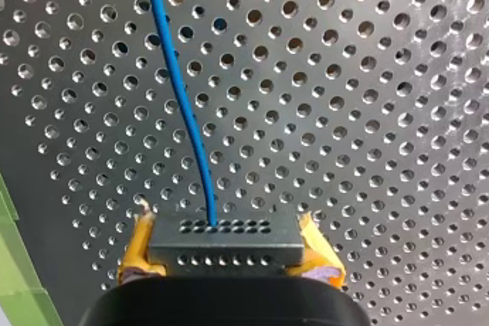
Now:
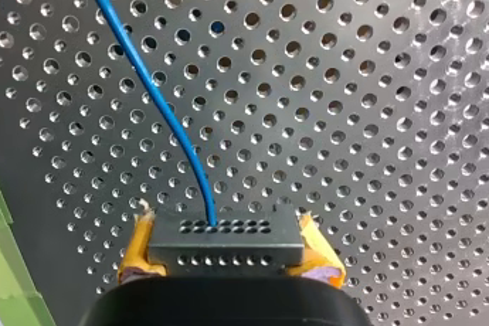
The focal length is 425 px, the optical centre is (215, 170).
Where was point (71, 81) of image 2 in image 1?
[76, 78]
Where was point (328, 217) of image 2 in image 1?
[330, 213]
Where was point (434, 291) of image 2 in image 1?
[436, 285]
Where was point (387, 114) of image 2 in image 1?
[388, 109]
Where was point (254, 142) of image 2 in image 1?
[257, 138]
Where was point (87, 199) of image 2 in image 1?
[92, 195]
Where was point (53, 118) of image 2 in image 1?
[58, 115]
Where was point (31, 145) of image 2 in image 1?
[37, 142]
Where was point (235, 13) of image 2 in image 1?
[238, 10]
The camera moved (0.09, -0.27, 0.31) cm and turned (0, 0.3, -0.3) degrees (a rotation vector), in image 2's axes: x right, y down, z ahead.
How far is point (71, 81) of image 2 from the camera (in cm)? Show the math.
In image 1: (76, 78)
Lens distortion: small
With the camera's turn undone = (76, 78) rotated by (0, -0.3, 0.3) degrees = (74, 77)
Disparity in y = 77 − 81 = -4 px, too small to triangulate
Estimated depth ≈ 25.9 cm
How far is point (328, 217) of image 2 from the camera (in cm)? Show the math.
In image 1: (330, 213)
Lens distortion: small
With the camera's turn undone = (330, 213) rotated by (0, -0.3, 0.3) degrees = (327, 214)
Disparity in y = 214 − 217 = -3 px, too small to triangulate
Estimated depth ≈ 29.8 cm
